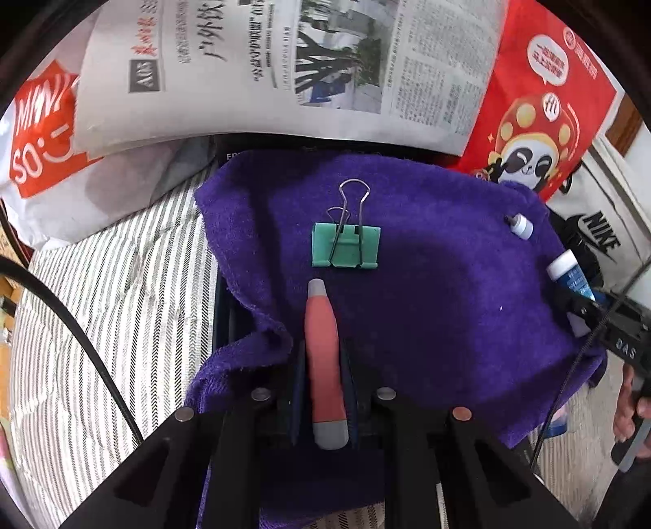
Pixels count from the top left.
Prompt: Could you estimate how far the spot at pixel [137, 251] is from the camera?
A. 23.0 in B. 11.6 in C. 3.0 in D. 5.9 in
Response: D

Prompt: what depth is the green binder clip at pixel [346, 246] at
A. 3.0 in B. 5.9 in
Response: B

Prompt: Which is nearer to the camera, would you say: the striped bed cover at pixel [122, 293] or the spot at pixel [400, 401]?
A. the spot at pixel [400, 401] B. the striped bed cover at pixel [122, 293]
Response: A

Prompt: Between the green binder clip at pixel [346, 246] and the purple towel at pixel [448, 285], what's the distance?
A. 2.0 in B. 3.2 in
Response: B

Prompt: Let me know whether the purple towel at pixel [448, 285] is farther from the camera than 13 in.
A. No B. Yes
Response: A

